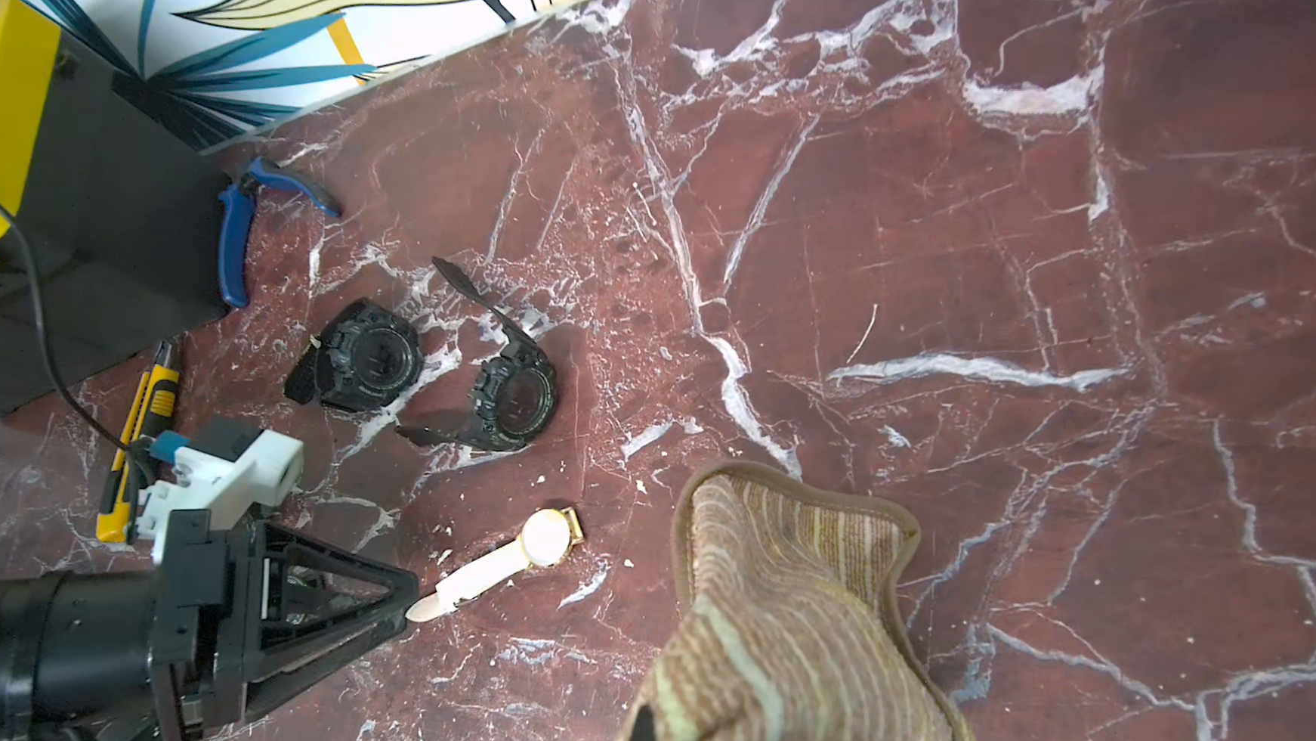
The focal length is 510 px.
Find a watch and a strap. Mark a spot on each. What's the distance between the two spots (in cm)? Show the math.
Watch: pixel (545, 538), depth ≈ 28.8 cm
Strap: pixel (479, 578), depth ≈ 29.1 cm
Difference in the image plane ≈ 4.4 cm
Depth difference = 29.1 - 28.8 = 0.3 cm
Total distance = sqrt(difference in the image plane^2 + depth difference^2) = sqrt(4.4^2 + 0.3^2) = 4.4 cm
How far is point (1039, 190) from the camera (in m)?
0.265
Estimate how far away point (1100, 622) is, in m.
0.216
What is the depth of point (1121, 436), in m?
0.230
